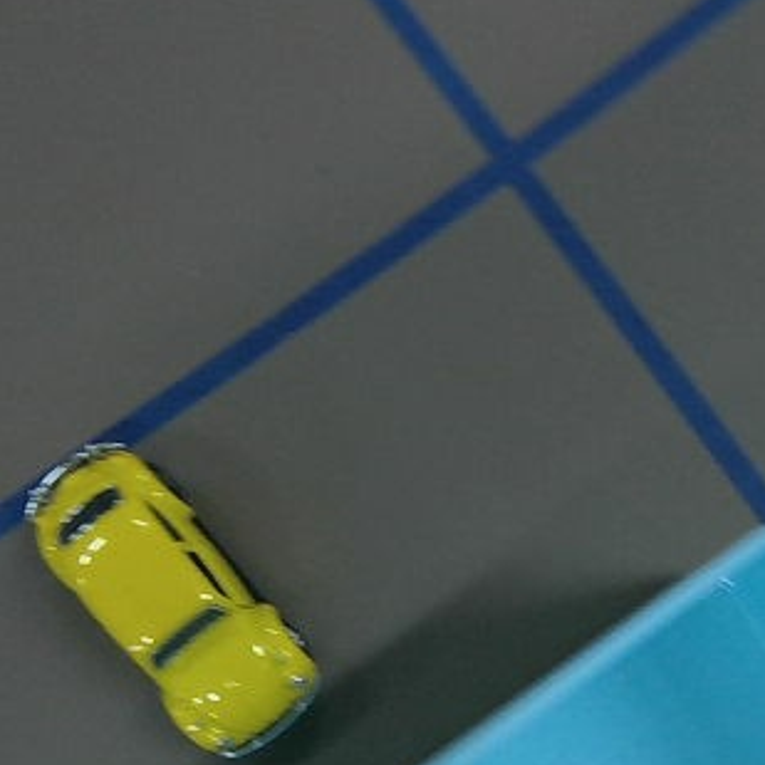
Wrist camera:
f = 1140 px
The yellow beetle toy car — how long is it in cm? Number only.
Answer:
11.8
Exceeds 3 centimetres in width: the yellow beetle toy car?
Answer:
yes
What's the camera's distance to the yellow beetle toy car in cm? Number only.
Answer:
37.0
